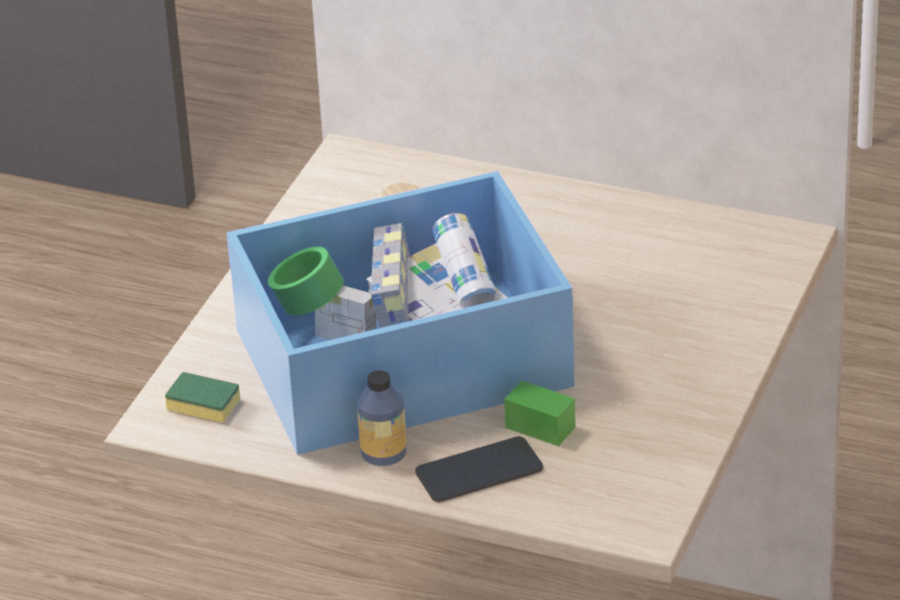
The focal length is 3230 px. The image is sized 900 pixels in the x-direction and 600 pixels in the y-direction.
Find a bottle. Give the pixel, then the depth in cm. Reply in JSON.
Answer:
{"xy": [382, 421], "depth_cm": 428.3}

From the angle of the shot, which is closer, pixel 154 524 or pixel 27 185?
pixel 154 524

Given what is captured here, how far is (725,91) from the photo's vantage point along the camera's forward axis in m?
4.657

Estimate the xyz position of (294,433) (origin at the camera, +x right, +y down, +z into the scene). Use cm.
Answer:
(-20.8, 17.9, 433.5)

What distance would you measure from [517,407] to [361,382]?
215 mm

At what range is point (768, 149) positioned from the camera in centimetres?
468.9

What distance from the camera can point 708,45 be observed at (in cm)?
462.2

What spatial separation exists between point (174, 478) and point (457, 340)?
1287 mm

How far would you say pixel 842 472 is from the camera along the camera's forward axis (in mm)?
5444

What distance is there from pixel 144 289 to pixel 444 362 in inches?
66.57

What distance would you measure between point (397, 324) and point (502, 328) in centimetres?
14.8

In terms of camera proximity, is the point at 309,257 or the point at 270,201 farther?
the point at 270,201

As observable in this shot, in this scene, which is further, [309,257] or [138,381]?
[138,381]

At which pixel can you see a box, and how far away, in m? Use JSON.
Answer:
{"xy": [390, 276], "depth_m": 4.413}

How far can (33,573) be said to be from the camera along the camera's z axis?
5.321 meters

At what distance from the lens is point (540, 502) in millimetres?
4256

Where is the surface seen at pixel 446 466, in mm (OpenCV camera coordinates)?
(-4, 222, 4310)

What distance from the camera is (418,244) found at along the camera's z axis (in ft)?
15.063

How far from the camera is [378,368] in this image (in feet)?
14.163
